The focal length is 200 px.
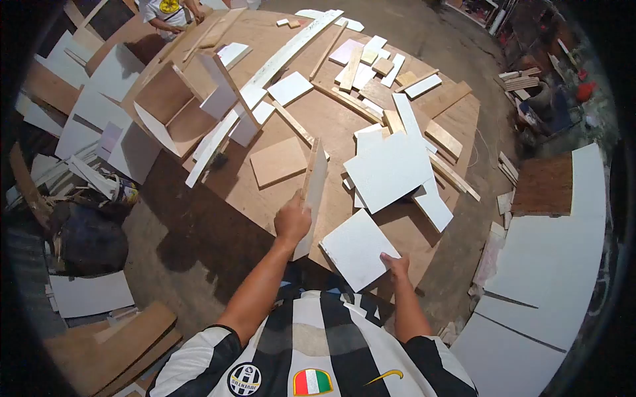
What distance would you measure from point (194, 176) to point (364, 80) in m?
0.893

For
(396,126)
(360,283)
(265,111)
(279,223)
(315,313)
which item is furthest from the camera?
(265,111)

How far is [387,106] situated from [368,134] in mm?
197

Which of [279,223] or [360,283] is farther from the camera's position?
[360,283]

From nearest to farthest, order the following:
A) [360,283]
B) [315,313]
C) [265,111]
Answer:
[315,313]
[360,283]
[265,111]

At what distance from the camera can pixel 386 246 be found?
659 millimetres

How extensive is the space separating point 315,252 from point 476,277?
5.278 ft

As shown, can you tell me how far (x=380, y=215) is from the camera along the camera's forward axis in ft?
2.343

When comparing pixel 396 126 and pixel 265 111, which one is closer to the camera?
pixel 396 126

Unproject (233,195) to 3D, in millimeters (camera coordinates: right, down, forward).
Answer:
(-346, 20, 812)

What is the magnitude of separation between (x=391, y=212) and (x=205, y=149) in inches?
32.14

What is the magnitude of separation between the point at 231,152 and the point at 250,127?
0.139 m

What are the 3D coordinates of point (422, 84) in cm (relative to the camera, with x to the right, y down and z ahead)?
(55.1, -54.8, 83.9)

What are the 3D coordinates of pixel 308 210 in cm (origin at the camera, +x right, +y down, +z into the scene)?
(-2.0, 5.2, 53.4)

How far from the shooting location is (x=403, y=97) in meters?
0.822

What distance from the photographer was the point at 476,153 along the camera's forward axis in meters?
1.471

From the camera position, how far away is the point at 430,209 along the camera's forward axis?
0.679 m

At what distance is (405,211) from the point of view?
0.717m

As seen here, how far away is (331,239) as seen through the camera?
73.3cm

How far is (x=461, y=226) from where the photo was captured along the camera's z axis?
4.918 ft

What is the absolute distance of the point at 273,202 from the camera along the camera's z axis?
80.1 centimetres

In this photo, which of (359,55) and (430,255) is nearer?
(430,255)

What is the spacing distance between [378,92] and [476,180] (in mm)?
1423
